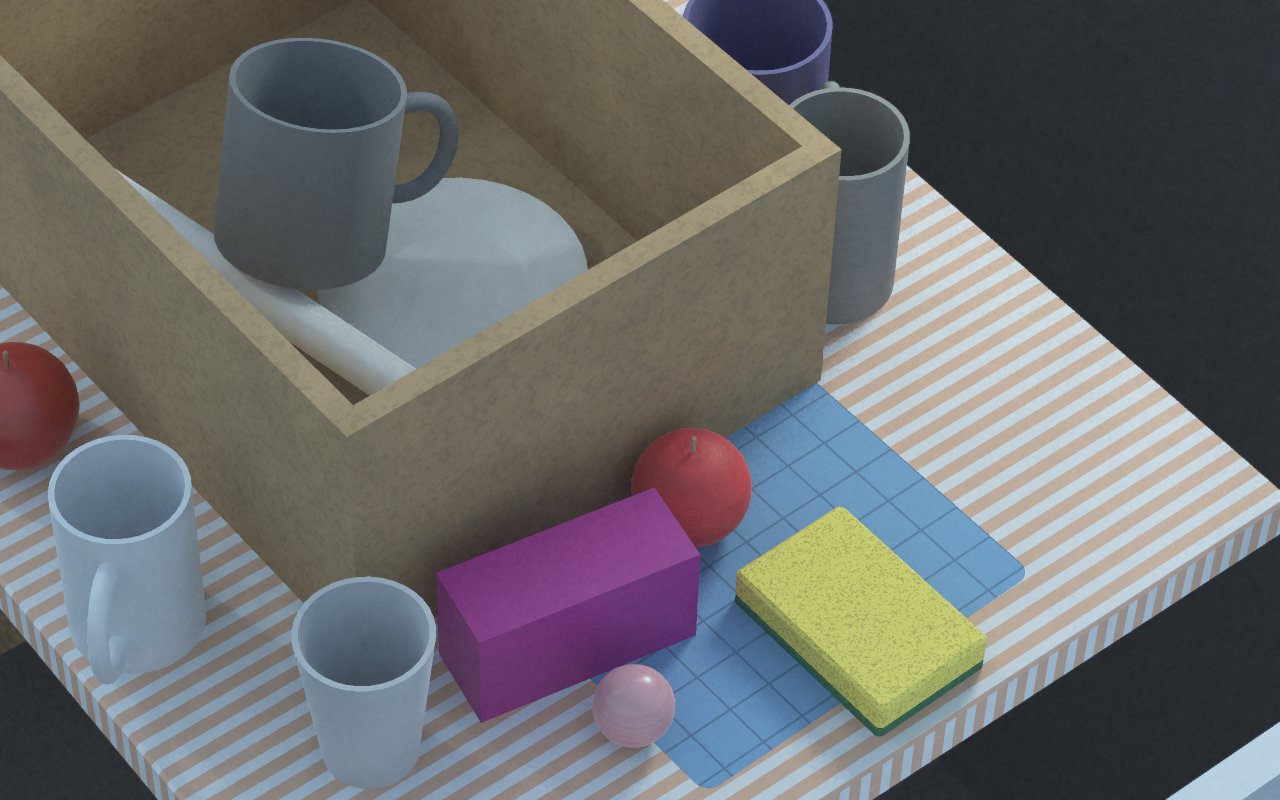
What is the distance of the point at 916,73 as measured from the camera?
7.876ft

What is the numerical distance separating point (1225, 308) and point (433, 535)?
2.336ft

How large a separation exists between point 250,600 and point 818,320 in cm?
32.5

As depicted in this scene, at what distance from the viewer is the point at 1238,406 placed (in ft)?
7.45

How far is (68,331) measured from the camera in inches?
72.81

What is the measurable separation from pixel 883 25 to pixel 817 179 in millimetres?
684

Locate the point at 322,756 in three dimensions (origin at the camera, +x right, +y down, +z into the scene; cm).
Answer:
(-15.2, 17.0, 169.7)

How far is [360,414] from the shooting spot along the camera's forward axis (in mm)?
1620

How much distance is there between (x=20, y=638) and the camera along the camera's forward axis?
9.521ft

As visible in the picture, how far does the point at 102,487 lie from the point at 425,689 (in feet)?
0.65

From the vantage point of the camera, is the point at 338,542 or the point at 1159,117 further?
the point at 1159,117

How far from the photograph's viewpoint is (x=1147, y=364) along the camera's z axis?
233.5 cm

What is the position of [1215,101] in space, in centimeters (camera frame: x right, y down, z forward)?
(34.7, -18.0, 214.2)

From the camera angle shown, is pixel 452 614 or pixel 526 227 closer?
pixel 452 614

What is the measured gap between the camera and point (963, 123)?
2.38 meters

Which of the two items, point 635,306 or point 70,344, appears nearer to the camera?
point 635,306

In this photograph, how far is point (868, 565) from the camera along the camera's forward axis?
175.5cm
